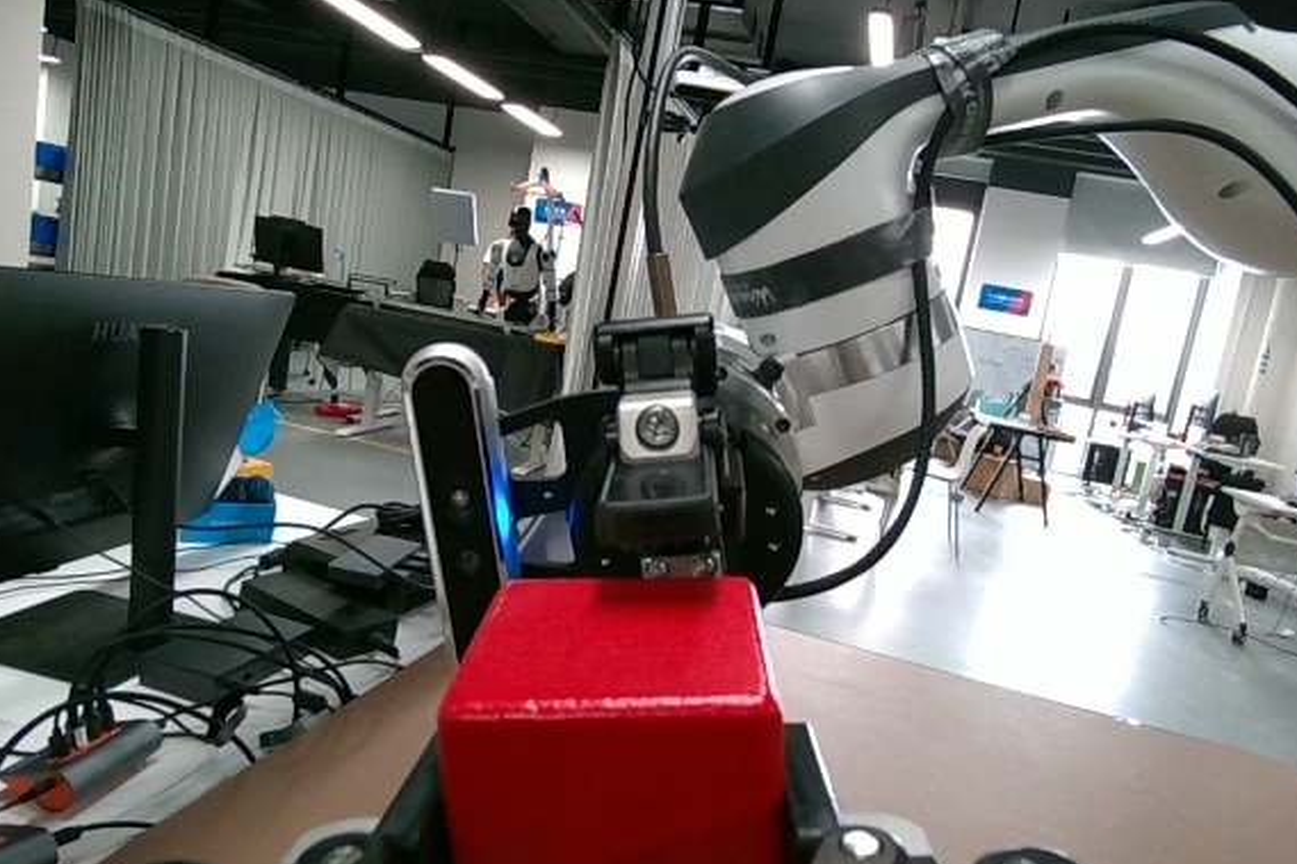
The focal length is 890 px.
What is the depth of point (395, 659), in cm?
99.9
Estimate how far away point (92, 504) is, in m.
0.93
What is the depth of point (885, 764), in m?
0.97
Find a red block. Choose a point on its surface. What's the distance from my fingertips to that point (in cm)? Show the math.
Where the fingertips would meet: pixel (626, 770), depth ~ 16.4 cm
Red block: pixel (612, 716), depth ~ 12.3 cm
Ahead = object depth - fingertip depth = 12.3 - 16.4 = -4.1 cm
Right of the fingertips ~ 0.1 cm
Down from the fingertips ~ -2.3 cm
Distance = sqrt(ahead**2 + right**2 + down**2) = sqrt((-4.1)**2 + 0.1**2 + (-2.3)**2) = 4.7 cm
